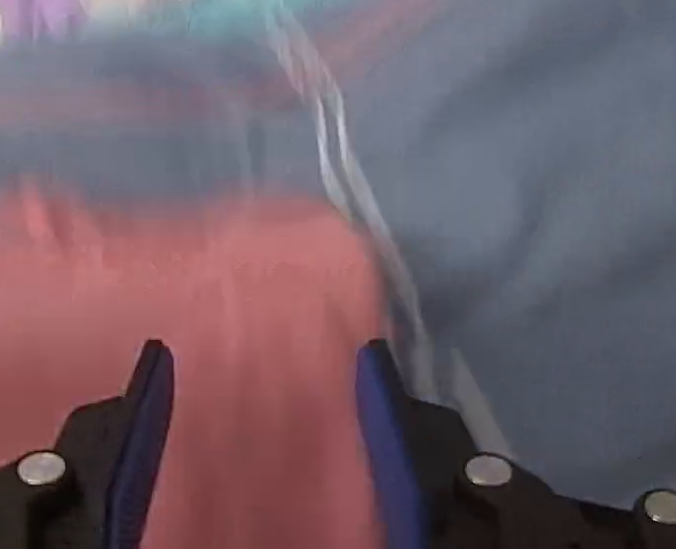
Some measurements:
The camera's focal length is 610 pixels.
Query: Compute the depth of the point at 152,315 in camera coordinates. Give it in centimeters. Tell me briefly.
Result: About 20.8 centimetres from the camera.
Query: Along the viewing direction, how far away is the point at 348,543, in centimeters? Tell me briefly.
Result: Looks like 14.1 centimetres.
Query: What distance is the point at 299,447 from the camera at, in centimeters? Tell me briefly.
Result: 16.0 centimetres.
